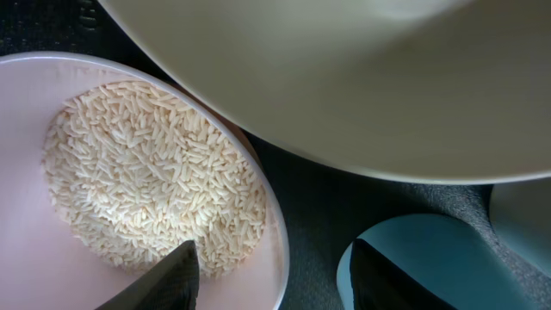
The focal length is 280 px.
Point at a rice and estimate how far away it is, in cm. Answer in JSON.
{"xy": [156, 186], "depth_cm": 11.3}
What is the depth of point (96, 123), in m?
0.108
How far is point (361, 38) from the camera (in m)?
0.104
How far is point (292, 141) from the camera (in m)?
0.071
